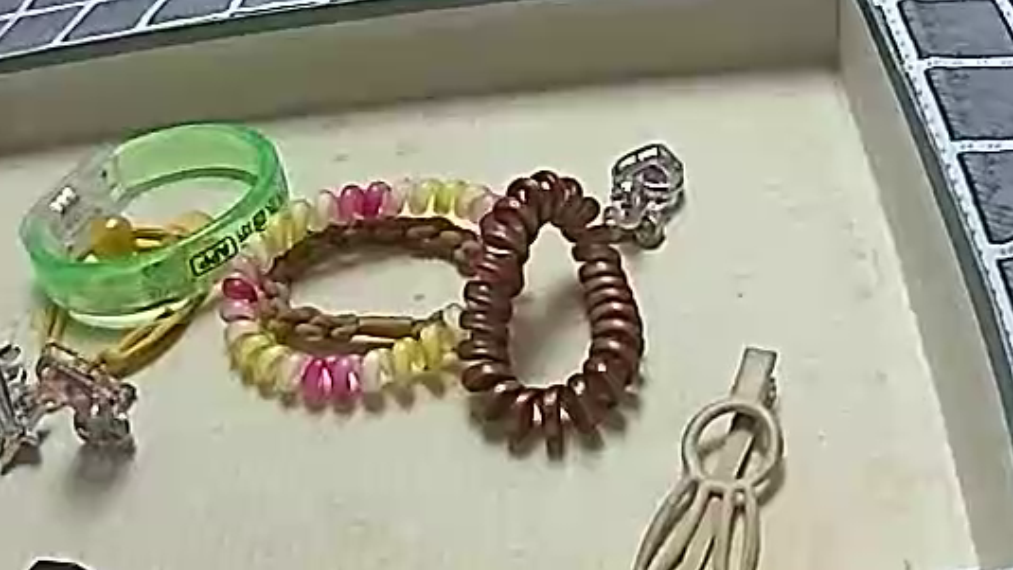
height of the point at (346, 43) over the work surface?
0.023 meters
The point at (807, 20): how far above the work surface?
0.015 meters
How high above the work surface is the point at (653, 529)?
0.000 meters
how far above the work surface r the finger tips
0.071 meters
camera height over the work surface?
0.181 meters
